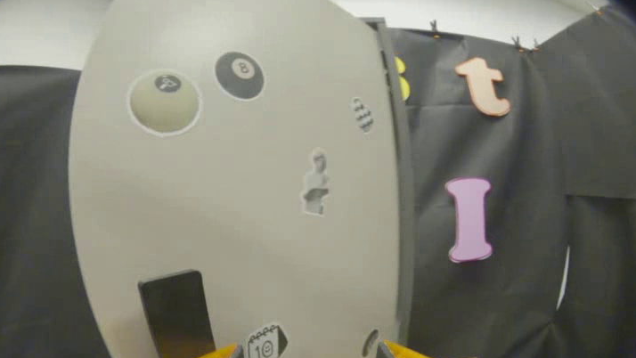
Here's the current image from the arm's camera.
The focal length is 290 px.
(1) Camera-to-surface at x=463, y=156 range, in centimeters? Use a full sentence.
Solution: The surface at x=463, y=156 has a depth from the camera of 85 cm.
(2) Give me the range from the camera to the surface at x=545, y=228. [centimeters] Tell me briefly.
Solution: The surface at x=545, y=228 sits 77 cm from the camera.
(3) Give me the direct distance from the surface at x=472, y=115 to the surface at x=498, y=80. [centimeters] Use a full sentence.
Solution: The real-world distance between the surface at x=472, y=115 and the surface at x=498, y=80 is approximately 23 cm.
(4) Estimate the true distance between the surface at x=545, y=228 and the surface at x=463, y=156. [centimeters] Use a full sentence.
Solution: The 3D distance between the surface at x=545, y=228 and the surface at x=463, y=156 comes to 41 cm.
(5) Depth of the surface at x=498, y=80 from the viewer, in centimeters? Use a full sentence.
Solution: Looking through the camera, the surface at x=498, y=80 is about 86 cm away.
